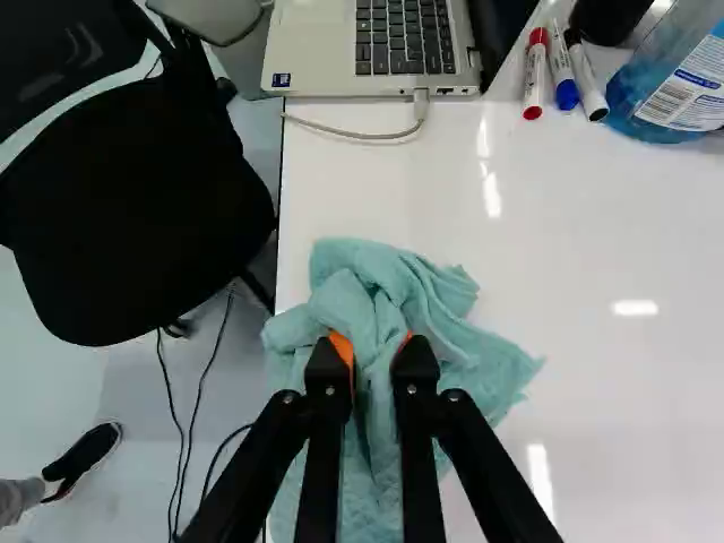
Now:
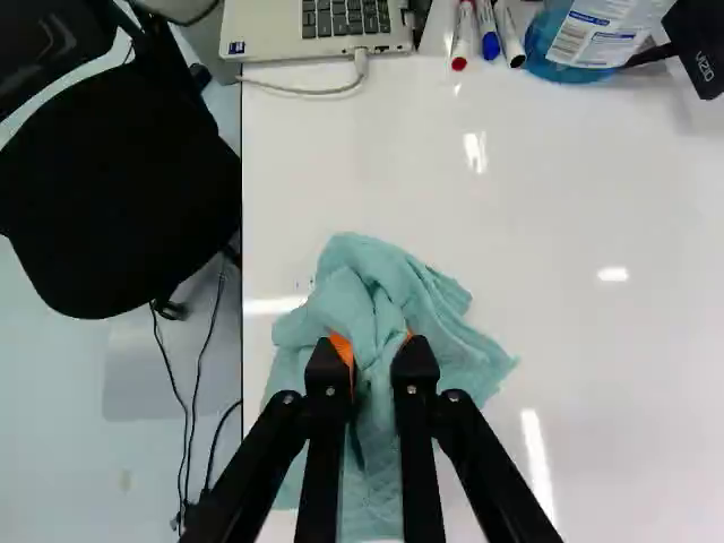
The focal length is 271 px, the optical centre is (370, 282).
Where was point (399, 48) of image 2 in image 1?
[465, 91]
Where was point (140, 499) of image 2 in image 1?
[128, 527]
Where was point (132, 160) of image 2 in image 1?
[152, 180]
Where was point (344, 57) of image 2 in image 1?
[401, 97]
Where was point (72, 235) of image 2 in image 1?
[81, 258]
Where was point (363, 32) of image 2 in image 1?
[424, 71]
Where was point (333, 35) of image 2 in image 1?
[390, 73]
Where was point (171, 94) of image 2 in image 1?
[198, 114]
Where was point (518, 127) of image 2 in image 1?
[601, 190]
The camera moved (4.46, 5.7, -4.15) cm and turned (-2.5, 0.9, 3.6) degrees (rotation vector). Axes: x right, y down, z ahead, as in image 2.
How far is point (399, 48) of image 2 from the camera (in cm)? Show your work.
Same point in image 1: (465, 91)
Lens distortion: small
With the camera's turn undone = (465, 91) rotated by (2.5, -0.9, -3.6) degrees = (450, 68)
Shift in x = 450 - 399 = 51 px
Pixels from centre = 450 - 370 = 80 px
Depth = (focal length × move right - pixels from centre × move ahead) / shift = (271 × 4.46 - 80 × (-4.15)) / 51 = (1208.66 - (-332)) / 51 = 1540.66 / 51 = 30.2 cm
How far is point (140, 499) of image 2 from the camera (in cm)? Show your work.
Same point in image 1: (128, 527)
Lens distortion: too large to triangulate
Depth by eye ≈ 88.7 cm
